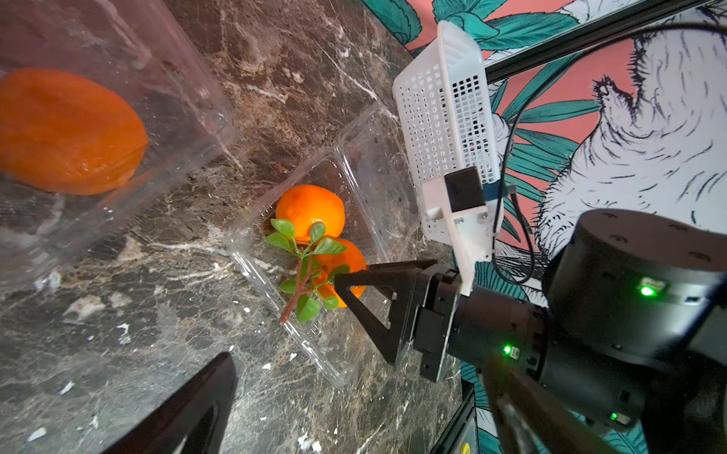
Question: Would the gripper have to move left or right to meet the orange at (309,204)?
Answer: My answer: left.

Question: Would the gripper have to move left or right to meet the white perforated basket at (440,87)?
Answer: My answer: right.

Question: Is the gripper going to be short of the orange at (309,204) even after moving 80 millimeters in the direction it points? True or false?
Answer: true

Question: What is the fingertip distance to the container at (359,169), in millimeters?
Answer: Something like 290 millimeters.

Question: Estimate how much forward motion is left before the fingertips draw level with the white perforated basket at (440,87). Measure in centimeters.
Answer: Approximately 33.9 centimeters.

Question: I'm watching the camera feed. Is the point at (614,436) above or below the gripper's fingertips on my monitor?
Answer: The point at (614,436) appears below the gripper's fingertips in the photo.

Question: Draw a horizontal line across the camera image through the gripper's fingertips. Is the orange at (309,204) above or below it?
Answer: The orange at (309,204) appears above the gripper's fingertips in the camera image.

